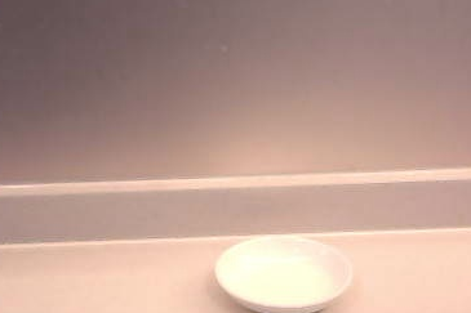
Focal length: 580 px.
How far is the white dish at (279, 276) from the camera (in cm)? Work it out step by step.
Real size ≈ 10.0 cm
Edge pixels: (216, 276), (351, 276)
Size in the image = 351 - 216 = 135 px
Depth = focal length * real size / size in the image = 580 * 10.0 / 135 = 43.0 cm
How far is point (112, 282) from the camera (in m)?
0.466
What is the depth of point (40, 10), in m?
0.457
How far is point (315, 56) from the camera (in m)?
0.478
